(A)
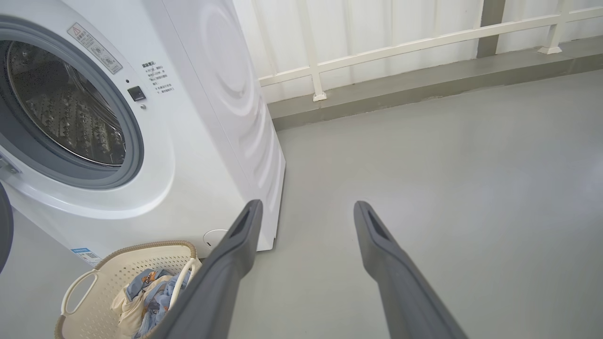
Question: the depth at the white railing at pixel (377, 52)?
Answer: approximately 106 centimetres

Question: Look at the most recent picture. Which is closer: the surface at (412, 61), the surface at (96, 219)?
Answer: the surface at (96, 219)

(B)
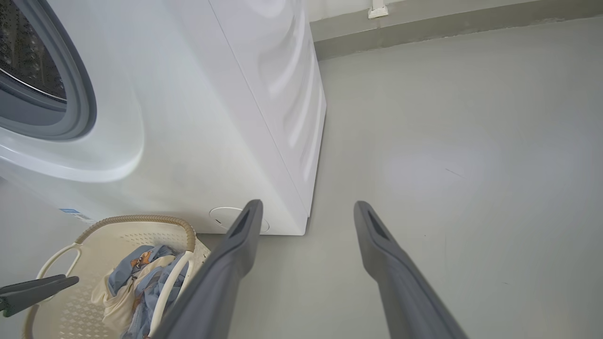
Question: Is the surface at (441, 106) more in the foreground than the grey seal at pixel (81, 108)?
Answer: no

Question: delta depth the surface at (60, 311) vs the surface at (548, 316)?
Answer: approximately 10 centimetres

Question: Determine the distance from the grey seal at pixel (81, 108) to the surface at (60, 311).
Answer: approximately 36 centimetres

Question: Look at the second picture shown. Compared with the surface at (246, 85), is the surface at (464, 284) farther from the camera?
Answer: yes

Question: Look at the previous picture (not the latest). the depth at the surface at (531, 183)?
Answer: approximately 55 centimetres

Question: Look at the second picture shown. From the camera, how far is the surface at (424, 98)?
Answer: approximately 59 centimetres

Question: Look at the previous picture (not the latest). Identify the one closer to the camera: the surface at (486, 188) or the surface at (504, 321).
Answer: the surface at (504, 321)

